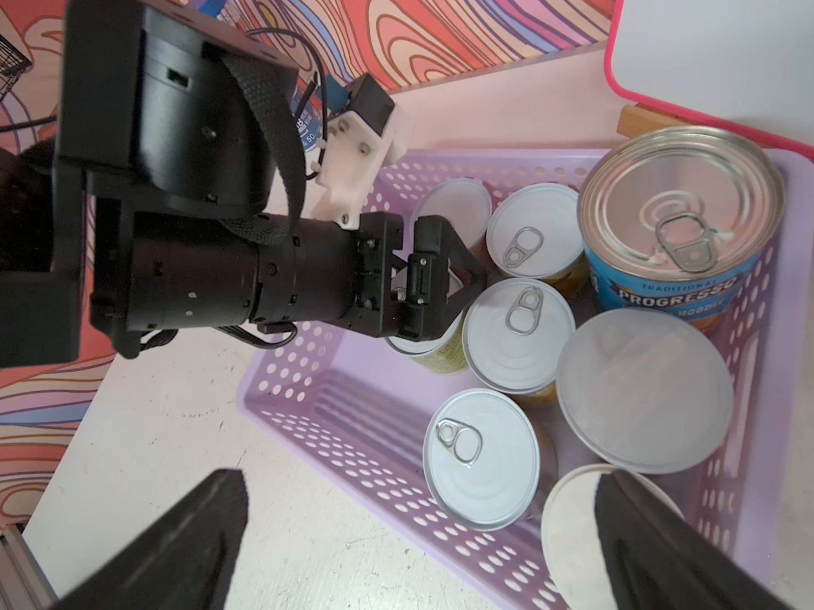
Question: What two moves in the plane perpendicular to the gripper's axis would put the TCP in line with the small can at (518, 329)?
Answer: To line the gripper up with the small can at (518, 329) in its own frame, it should move 61 mm right and 50 mm down.

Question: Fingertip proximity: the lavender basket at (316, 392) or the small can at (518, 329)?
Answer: It's the small can that's closer.

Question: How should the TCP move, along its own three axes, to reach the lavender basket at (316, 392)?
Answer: Shift 115 mm left, 170 mm down and 223 mm forward.

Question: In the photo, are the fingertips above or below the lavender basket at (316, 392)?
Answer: The fingertips appear below the lavender basket at (316, 392) in the photo.

